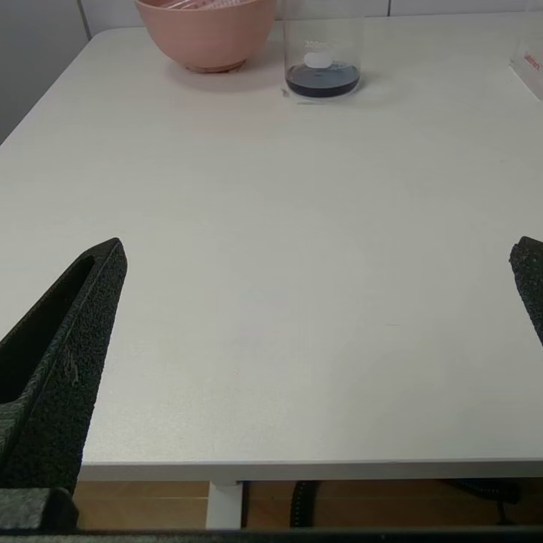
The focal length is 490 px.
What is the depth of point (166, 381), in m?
0.251
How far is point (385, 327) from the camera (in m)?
0.268
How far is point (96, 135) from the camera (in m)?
0.436
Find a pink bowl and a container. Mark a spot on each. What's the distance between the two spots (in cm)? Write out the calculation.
Pink bowl: at (209, 38), depth ≈ 46.9 cm
Container: at (323, 23), depth ≈ 41.6 cm
Difference across the image ≈ 10.7 cm
Depth difference = 46.9 - 41.6 = 5.3 cm
Straight-line distance = √(difference across the image² + depth difference²) = √(10.7² + 5.3²) = 11.9 cm
